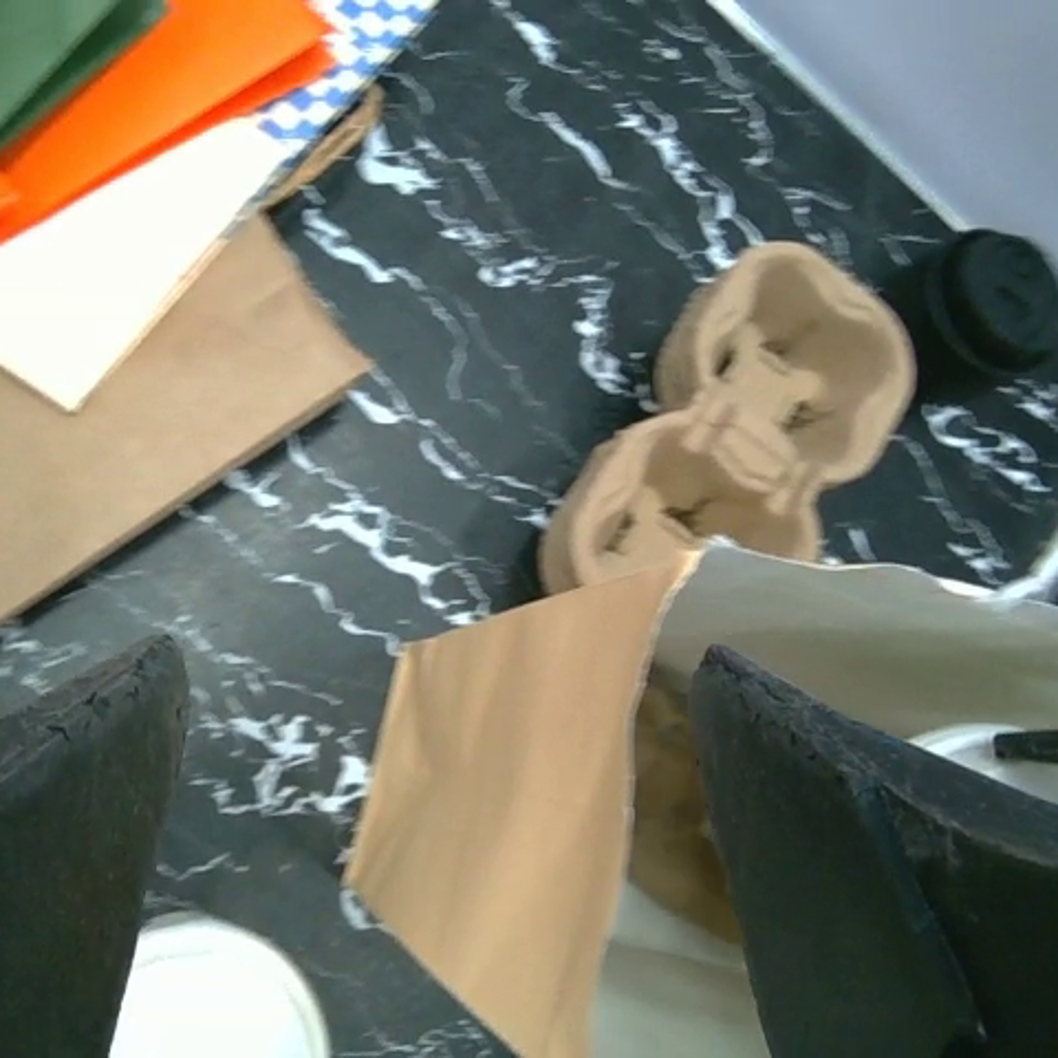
The distance from the camera to the brown paper bag at (9, 490) is 37.2 cm.
The distance from the camera to the lid at (1001, 292) is 51.5 cm.
The breadth of the lid at (1001, 292) is about 7.8 cm.
